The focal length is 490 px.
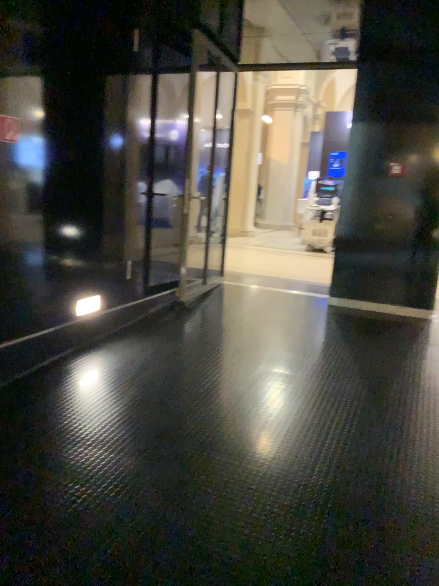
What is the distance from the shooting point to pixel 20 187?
3014mm

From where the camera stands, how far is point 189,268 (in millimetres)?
4957

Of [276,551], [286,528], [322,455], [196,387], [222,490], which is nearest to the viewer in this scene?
[276,551]

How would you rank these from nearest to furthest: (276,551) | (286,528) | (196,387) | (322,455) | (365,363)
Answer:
(276,551) < (286,528) < (322,455) < (196,387) < (365,363)

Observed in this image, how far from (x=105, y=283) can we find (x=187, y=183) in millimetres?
1299

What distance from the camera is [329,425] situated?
2805 mm

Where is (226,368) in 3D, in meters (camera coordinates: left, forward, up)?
(-0.06, 3.54, -0.59)

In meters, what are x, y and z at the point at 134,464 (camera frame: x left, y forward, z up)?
(0.41, 2.37, -0.86)

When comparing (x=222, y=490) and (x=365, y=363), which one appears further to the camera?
(x=365, y=363)

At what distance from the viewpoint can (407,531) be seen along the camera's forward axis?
6.66 feet

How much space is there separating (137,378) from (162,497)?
1.25 metres

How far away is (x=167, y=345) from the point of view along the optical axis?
3.92 m

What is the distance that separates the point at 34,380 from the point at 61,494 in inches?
48.9

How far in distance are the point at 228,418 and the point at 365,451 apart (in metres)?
0.77

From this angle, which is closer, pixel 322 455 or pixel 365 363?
pixel 322 455

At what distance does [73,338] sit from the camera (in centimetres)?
367

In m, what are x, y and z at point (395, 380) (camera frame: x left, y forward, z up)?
(-1.24, 3.43, -0.66)

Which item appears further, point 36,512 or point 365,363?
point 365,363

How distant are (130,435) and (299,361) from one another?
156cm

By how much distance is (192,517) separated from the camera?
6.63ft

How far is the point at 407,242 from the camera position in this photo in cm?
482

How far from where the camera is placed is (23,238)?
3096 mm

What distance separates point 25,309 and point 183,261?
1972 mm
